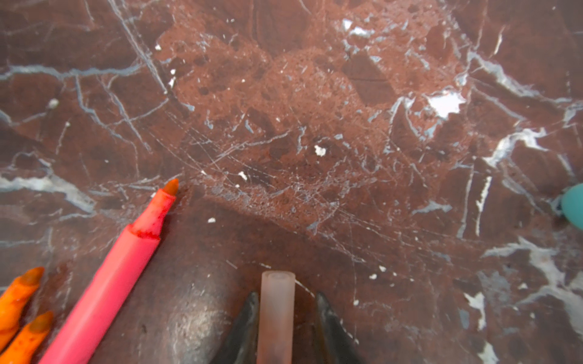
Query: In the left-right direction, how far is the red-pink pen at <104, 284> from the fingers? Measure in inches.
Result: Left by 2.8 in.
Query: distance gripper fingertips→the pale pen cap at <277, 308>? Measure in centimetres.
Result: 0.4 cm.
